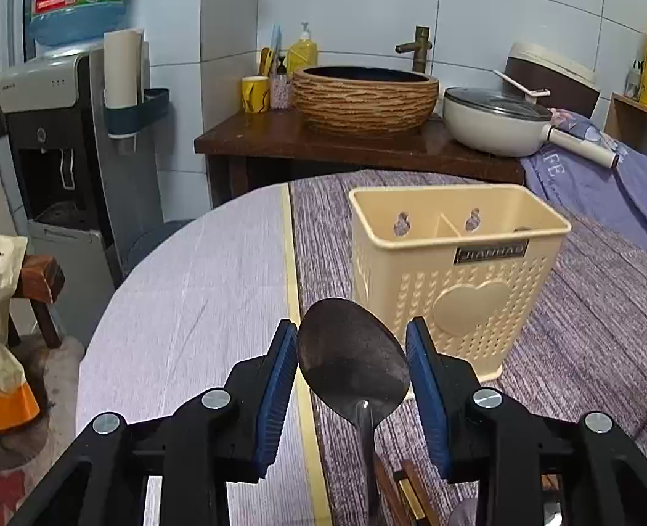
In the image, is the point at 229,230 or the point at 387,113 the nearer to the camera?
the point at 229,230

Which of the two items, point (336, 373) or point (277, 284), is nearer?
point (336, 373)

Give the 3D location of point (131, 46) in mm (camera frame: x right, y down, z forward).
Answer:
(-406, -428, 610)

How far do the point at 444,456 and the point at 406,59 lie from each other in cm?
123.8

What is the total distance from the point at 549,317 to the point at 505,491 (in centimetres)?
37.8

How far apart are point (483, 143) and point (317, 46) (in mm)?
649

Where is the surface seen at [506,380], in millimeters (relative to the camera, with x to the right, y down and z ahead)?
(159, 108, 298)

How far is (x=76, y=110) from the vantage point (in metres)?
0.62

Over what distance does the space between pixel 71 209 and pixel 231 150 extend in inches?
17.96

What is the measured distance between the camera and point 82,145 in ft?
2.20

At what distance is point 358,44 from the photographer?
106.7 cm

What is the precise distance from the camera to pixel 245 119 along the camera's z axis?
100.8 cm

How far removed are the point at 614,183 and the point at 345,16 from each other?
0.93 meters

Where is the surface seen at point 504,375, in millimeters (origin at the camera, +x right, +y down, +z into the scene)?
(160, 104, 302)

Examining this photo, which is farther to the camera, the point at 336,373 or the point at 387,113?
the point at 387,113

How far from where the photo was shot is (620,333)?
32.8cm

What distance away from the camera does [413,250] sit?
7.81 inches

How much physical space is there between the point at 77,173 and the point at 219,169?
1.297 ft

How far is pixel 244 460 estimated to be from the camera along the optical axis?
0.225 ft

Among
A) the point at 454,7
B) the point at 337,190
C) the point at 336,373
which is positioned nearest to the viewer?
the point at 336,373

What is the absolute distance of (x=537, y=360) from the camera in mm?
312

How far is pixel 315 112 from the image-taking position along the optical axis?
84.4cm

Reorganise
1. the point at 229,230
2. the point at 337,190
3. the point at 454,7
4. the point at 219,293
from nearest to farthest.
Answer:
the point at 219,293 < the point at 229,230 < the point at 337,190 < the point at 454,7
